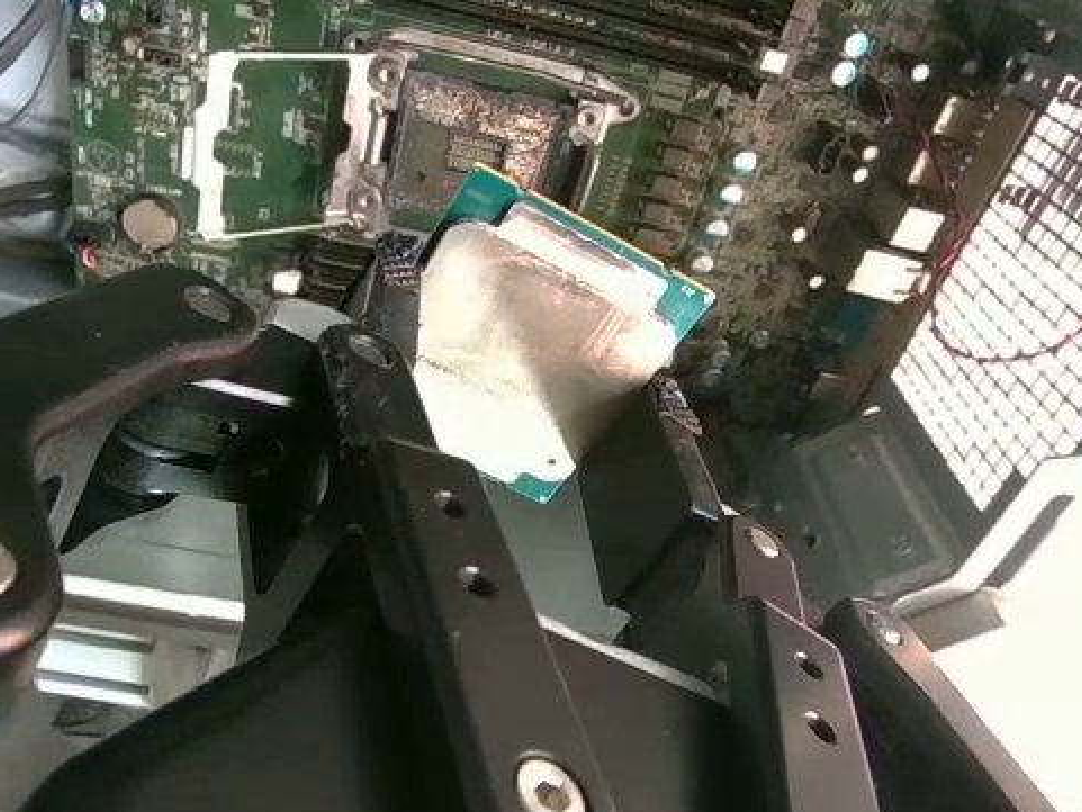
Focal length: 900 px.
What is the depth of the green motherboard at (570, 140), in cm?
31.7
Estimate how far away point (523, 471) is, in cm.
15.3
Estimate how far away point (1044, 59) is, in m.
0.27
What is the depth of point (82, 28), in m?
0.30
